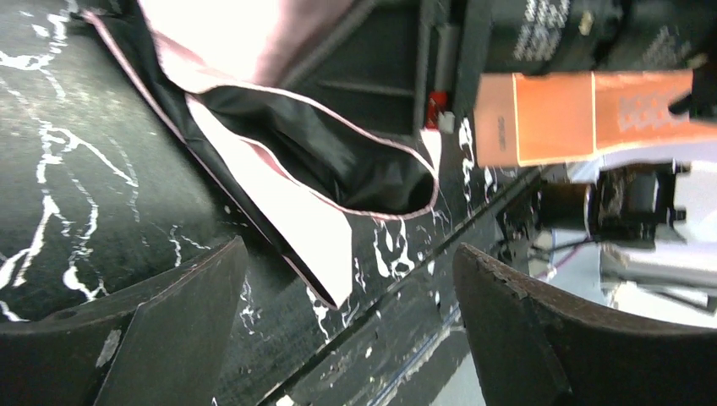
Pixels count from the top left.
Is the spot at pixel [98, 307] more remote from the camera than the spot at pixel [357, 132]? Nope.
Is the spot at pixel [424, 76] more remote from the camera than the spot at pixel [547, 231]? Nope.
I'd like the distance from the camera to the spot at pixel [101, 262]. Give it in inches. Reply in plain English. Estimated at 6.4 inches.
